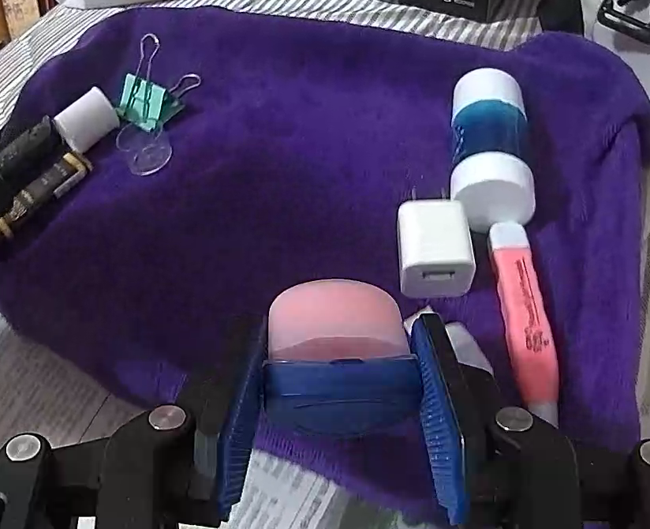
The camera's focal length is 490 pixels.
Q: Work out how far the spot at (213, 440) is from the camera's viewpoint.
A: about 7.5 cm
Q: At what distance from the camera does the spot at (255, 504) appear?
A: about 15.7 cm
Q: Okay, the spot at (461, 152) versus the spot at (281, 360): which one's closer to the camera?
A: the spot at (281, 360)
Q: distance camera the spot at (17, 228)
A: about 22.4 cm
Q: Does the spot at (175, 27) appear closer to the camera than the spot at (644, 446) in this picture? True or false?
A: false
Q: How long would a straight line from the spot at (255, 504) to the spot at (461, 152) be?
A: about 15.9 cm
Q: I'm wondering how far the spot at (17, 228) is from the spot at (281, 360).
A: about 19.7 cm
